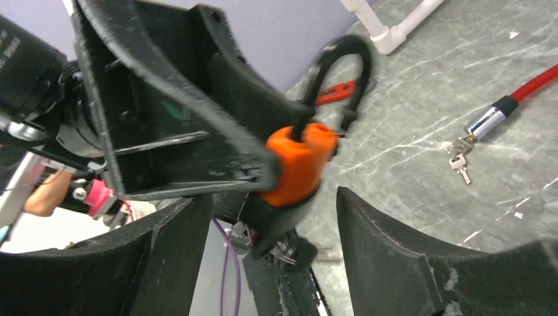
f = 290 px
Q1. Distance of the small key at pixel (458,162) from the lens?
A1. 14.3 inches

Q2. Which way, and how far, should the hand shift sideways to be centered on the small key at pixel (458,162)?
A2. right by 9.0 inches

